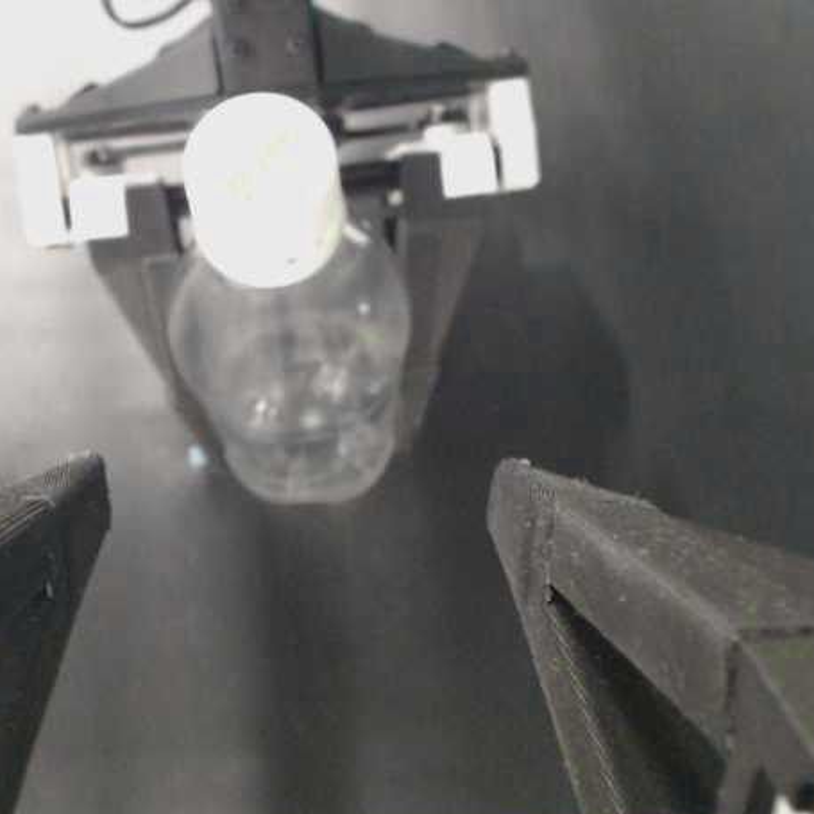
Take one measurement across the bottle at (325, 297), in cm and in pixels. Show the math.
Physical size: about 6.3 cm
Opposite edges: (176, 297), (407, 297)
Size in pixels = 407 - 176 = 231 px
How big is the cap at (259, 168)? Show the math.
Physical size: about 4.0 cm
Opposite edges: (248, 95), (279, 284)
Size in pixels = sqrt((279 - 248)^2 + (284 - 95)^2) = 192 px
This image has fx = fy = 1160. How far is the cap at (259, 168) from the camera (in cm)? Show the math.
Distance = focal length * physical size / size in pixels = 1160 * 4.0 / 192 = 24.2 cm
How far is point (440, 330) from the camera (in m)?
0.365
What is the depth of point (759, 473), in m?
0.415
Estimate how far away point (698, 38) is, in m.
0.457
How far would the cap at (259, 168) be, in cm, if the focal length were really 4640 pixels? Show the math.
Distance = focal length * physical size / size in pixels = 4640 * 4.0 / 192 = 96.7 cm
